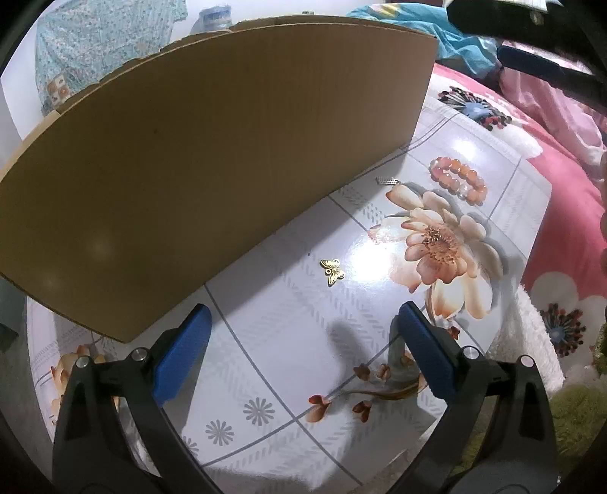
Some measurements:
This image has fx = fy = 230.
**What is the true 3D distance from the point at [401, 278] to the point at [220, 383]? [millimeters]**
Roughly 114 millimeters.

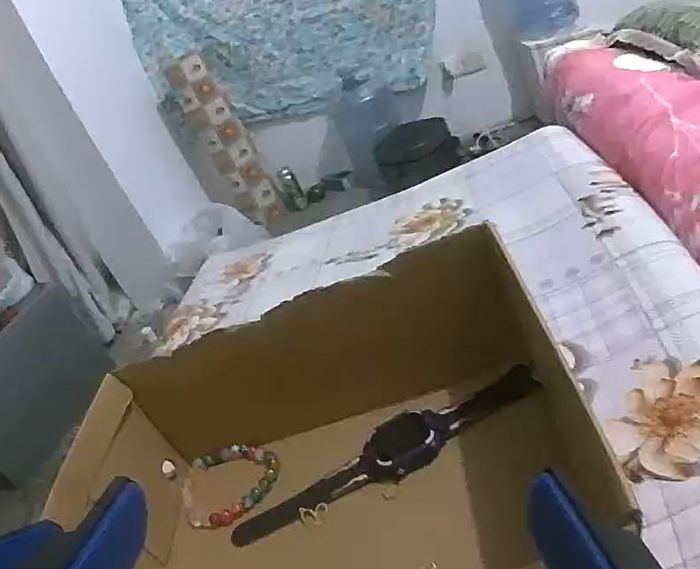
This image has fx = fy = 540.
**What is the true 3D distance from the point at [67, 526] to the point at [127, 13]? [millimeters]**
Roughly 2249 millimeters.

